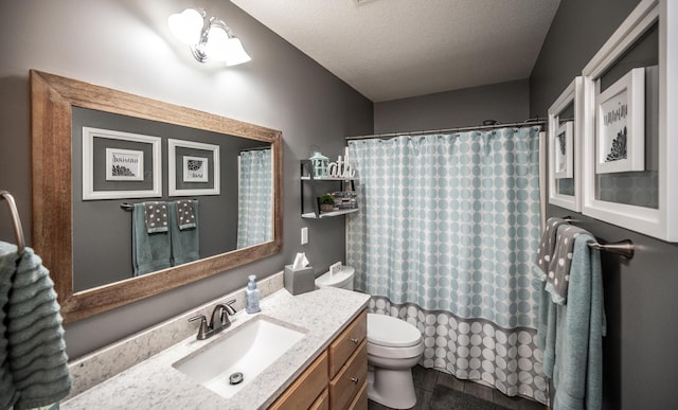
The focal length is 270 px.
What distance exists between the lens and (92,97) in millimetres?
913

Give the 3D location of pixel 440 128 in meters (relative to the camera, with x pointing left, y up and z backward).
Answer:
(-1.06, 0.80, -2.79)

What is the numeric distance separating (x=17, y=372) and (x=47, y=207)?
525 millimetres

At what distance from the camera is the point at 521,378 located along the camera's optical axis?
1.94 metres

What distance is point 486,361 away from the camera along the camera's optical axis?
204 centimetres

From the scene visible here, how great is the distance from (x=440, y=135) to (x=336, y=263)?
1.40 meters

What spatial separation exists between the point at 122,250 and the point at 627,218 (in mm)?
1586

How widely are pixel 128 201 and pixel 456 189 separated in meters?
2.08

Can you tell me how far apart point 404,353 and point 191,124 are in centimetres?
184

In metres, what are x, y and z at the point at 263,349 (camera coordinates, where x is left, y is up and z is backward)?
(0.37, -0.70, -1.30)

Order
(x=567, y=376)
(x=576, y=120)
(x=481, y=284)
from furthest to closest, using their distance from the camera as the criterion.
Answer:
1. (x=481, y=284)
2. (x=576, y=120)
3. (x=567, y=376)

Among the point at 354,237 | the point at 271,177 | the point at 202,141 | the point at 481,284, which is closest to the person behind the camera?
the point at 202,141

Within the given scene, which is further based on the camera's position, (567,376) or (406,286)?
(406,286)

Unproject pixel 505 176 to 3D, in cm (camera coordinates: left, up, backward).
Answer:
(-123, 21, -196)

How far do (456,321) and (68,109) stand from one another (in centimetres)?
254

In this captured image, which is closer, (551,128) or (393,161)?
(551,128)

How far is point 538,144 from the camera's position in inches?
73.3

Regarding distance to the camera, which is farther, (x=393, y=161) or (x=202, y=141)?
(x=393, y=161)

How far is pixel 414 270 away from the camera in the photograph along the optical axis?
7.57ft

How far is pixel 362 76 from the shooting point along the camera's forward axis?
2.37 metres

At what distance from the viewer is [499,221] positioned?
2.00m

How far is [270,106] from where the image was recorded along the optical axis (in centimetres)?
167

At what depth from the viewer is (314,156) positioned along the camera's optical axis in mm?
2014
